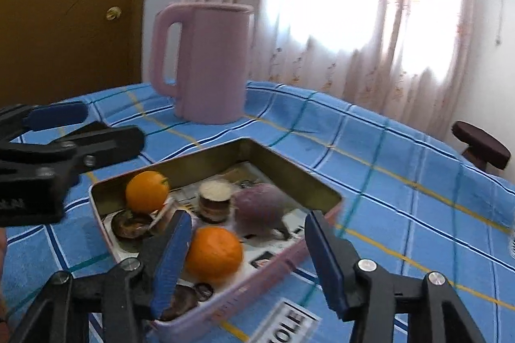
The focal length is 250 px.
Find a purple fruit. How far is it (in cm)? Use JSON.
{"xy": [258, 205], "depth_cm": 20.8}
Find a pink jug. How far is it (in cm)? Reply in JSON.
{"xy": [208, 91], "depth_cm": 42.0}
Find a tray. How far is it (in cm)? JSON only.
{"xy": [242, 161], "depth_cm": 32.4}
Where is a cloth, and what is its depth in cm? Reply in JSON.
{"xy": [419, 209], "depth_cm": 27.8}
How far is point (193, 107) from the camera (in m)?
0.43
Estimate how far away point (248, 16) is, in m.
0.39
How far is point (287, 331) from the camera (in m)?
0.15
